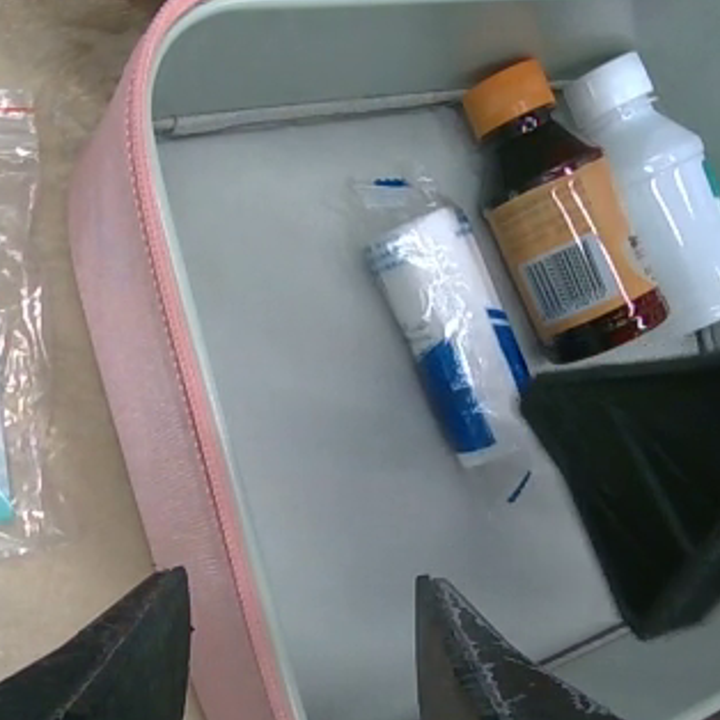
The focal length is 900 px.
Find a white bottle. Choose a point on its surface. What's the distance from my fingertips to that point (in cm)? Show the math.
Where the fingertips would meet: at (300, 593), depth ≈ 14.8 cm
White bottle: at (693, 260), depth ≈ 31.6 cm
Ahead = object depth − fingertip depth = 31.6 − 14.8 = 16.8 cm
Right of the fingertips ≈ 13.0 cm
Down from the fingertips ≈ -9.0 cm
Total distance = √(ahead² + right² + down²) = √(16.8² + 13.0² + (-9.0)²) = 23.1 cm
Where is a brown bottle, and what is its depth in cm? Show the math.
Position in the image: (556, 214)
Edge pixels: (498, 73), (612, 346)
Size in the image = √((612 − 498)² + (346 − 73)²) = 296 px
Actual size ≈ 9.9 cm
Distance from the camera = focal length × actual size / size in the image = 900 × 9.9 / 296 = 30.1 cm
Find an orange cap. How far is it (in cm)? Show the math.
Position in the image: (514, 92)
Edge pixels: (466, 115), (547, 77)
Size in the image = √((547 − 466)² + (115 − 77)²) = 89 px
Actual size ≈ 2.9 cm
Distance from the camera = focal length × actual size / size in the image = 900 × 2.9 / 89 = 29.3 cm
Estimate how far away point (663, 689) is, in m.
0.28
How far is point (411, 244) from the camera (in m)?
0.28
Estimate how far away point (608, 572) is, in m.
0.21
